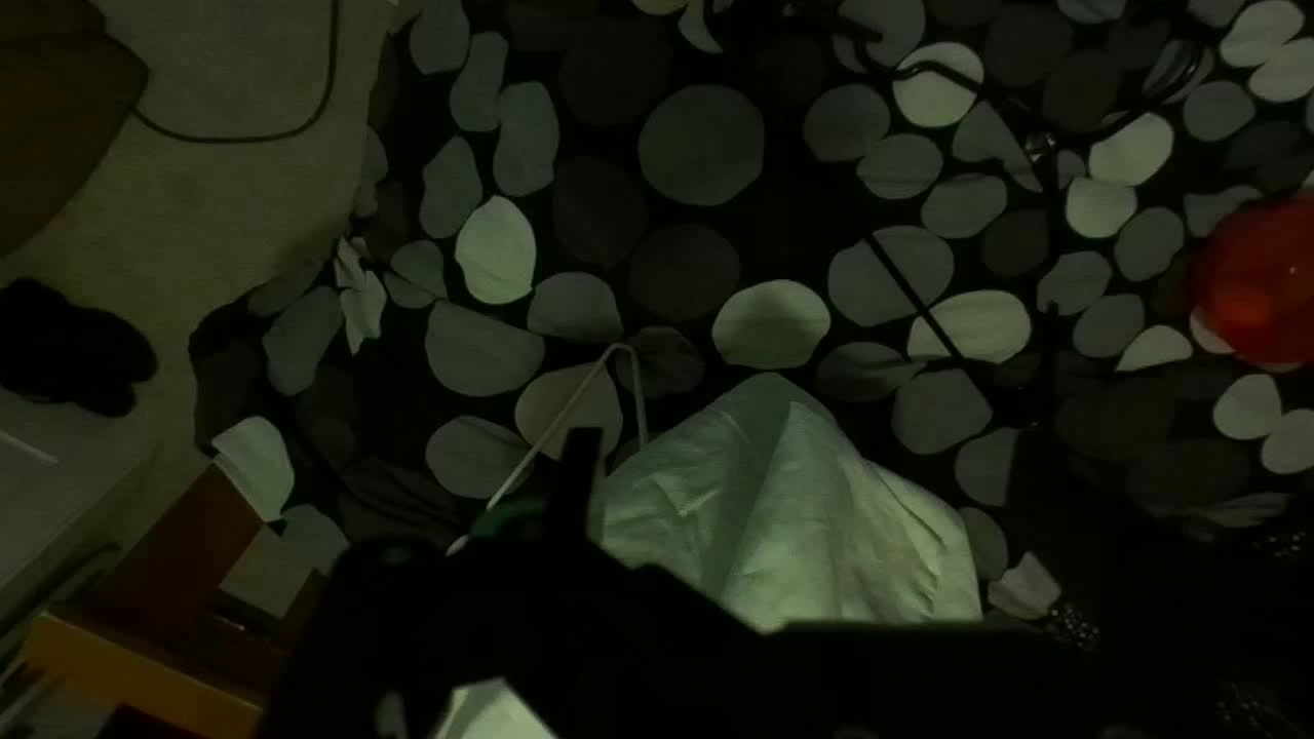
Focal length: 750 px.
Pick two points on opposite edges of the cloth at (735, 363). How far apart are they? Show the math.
Real size ~ 98.9 cm
Edge pixels: (194, 363), (1251, 363)
Apparent size = 1251 - 194 = 1057 px
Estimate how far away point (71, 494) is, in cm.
139.6
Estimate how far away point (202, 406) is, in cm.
77.9
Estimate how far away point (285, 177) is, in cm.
127.5
